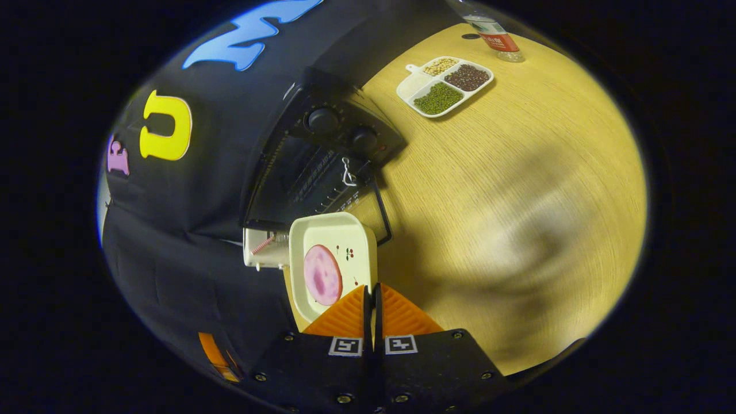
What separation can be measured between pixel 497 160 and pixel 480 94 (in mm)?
130

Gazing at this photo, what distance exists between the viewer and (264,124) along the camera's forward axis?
49.4 centimetres

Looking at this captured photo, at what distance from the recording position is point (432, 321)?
8.2cm

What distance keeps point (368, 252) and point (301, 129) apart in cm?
17.6

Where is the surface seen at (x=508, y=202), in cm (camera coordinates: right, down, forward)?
(15.1, -1.1, 15.8)

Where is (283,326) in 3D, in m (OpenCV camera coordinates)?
(-0.492, 0.753, 0.769)

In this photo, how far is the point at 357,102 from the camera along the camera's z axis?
20.3 centimetres

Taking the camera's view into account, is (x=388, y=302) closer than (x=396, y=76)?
Yes

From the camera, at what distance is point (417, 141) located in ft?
0.854

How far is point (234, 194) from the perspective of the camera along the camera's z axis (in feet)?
2.307

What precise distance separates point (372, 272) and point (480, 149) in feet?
0.660

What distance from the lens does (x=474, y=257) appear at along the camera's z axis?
0.178 meters

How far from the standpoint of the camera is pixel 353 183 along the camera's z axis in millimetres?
271

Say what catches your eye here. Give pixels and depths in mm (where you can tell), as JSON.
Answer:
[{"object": "bottle", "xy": [494, 37]}, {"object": "plate", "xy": [333, 230], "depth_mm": 185}, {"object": "counter", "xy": [517, 190], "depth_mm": 150}, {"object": "let-down oven door", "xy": [376, 215]}]

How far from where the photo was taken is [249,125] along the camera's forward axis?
47.3cm

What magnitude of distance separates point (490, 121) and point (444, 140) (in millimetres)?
77

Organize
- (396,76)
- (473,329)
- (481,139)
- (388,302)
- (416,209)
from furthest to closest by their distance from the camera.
(396,76) > (416,209) > (481,139) > (473,329) > (388,302)

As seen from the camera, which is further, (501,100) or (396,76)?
(396,76)
